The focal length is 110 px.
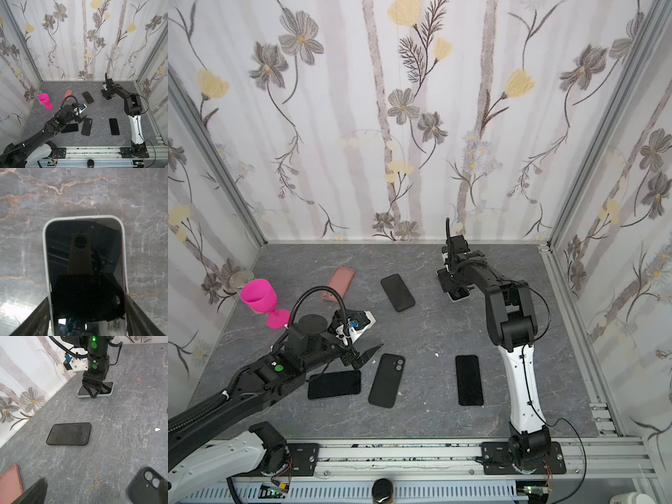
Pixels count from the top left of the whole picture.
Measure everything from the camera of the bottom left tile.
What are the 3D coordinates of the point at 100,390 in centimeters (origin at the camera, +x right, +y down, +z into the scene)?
(6.7, -10.7, 43.2)

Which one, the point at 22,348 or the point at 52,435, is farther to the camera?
the point at 22,348

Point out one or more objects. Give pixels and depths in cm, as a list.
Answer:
- pink case [7,487]: 36.8 cm
- dark slab [68,433]: 37.4 cm
- black case [142,494]: 20.7 cm

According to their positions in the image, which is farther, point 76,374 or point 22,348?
point 76,374

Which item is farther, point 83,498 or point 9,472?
point 9,472

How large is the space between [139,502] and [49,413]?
0.428 meters

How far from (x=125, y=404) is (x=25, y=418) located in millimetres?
458

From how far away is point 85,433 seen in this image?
13.61 inches

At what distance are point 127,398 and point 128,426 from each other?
4.22 inches

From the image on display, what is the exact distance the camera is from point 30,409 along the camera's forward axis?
0.575 metres

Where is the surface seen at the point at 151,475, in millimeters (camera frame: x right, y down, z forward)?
(143, 112, 219)

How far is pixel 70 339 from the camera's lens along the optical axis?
0.979ft

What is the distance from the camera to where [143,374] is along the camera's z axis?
402 millimetres

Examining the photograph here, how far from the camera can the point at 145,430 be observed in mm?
278

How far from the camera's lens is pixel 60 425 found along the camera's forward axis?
41.2 centimetres

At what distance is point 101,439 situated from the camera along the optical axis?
321 mm

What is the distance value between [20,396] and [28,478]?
1.082 ft

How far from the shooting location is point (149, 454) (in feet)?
0.796
